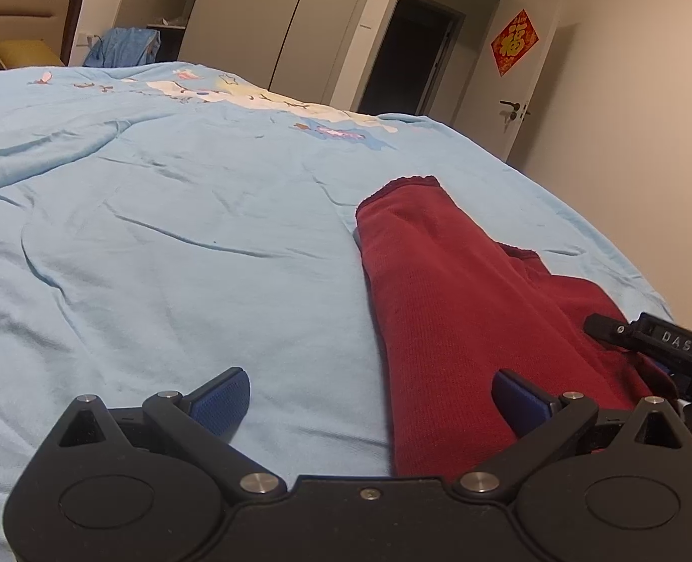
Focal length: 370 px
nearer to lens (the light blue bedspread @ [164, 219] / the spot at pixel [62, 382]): the spot at pixel [62, 382]
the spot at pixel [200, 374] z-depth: 0.153 meters
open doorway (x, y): [407, 54]
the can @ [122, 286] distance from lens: not found
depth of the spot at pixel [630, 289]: 0.442 meters
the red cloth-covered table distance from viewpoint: no red cloth-covered table visible
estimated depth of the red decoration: 1.990 meters
